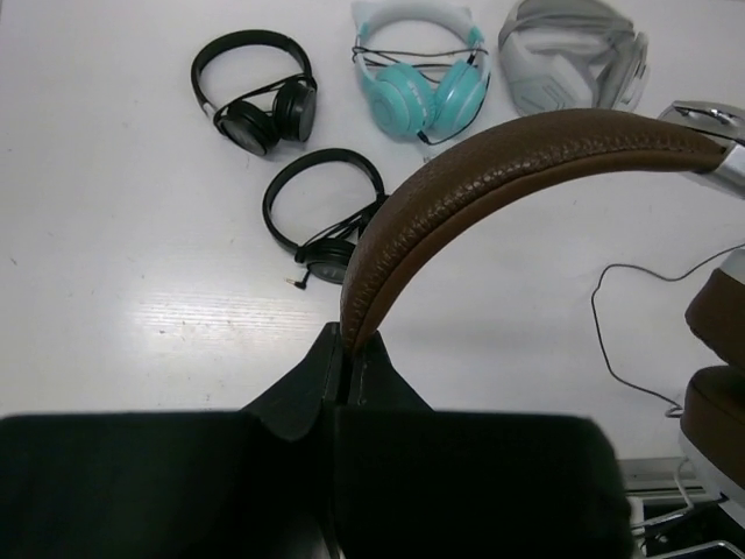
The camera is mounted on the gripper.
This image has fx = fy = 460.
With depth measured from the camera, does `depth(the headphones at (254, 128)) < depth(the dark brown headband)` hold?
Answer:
No.
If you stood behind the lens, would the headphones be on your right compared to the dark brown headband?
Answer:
No.
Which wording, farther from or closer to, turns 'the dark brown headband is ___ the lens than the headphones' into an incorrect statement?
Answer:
Farther from.
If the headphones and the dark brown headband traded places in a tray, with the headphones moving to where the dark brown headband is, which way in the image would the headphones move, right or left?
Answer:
Right.
